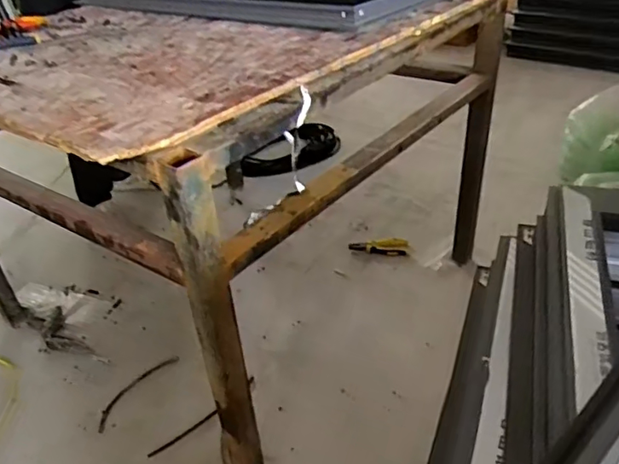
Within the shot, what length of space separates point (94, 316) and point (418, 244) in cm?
99.5

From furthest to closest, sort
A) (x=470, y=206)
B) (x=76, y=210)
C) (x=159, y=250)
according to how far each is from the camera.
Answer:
(x=470, y=206), (x=76, y=210), (x=159, y=250)

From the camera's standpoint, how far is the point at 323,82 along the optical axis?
2.885ft

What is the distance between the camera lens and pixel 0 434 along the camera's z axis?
1.221 metres

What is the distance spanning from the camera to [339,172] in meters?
0.984

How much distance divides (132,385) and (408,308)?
738mm

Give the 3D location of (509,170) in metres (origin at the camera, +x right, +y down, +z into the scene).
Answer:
(0.615, -0.185, 1.768)

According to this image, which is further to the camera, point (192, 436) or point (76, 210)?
point (192, 436)

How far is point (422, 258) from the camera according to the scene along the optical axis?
1.695m

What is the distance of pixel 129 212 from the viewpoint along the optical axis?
6.138ft

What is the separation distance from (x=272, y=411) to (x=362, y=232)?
0.749 meters

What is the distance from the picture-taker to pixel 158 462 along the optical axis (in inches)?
45.65

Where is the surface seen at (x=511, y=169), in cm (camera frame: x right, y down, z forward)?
(62.1, -18.8, 177.0)

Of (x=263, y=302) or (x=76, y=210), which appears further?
(x=263, y=302)

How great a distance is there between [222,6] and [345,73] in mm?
471

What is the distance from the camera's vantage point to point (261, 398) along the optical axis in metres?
1.272

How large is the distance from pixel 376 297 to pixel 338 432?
46.2 centimetres

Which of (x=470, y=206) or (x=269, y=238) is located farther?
(x=470, y=206)

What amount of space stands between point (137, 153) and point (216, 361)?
34.1 cm

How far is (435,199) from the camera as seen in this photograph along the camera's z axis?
2.016m

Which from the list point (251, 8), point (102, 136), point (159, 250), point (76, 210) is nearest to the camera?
point (102, 136)

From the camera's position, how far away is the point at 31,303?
157.4cm

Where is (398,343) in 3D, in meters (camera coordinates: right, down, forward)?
(0.221, 0.279, 1.375)
